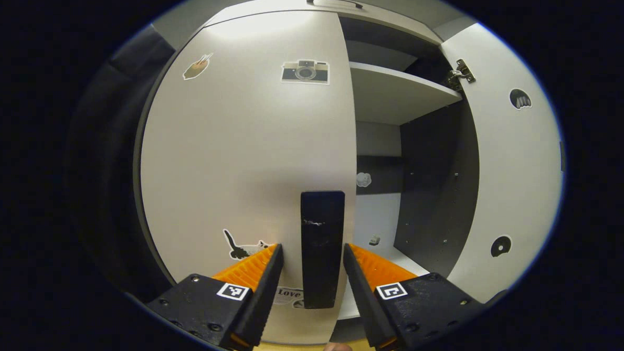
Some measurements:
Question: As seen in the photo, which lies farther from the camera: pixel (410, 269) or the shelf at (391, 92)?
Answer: Farther: pixel (410, 269)

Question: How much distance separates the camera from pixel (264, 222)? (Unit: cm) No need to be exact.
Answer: Roughly 15 centimeters from the viewpoint.

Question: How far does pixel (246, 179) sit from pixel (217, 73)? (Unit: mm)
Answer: ~150 millimeters

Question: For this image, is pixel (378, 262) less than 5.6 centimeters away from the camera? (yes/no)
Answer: No

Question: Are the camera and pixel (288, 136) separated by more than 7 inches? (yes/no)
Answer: No

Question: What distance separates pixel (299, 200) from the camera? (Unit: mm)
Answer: 151 millimeters or so.

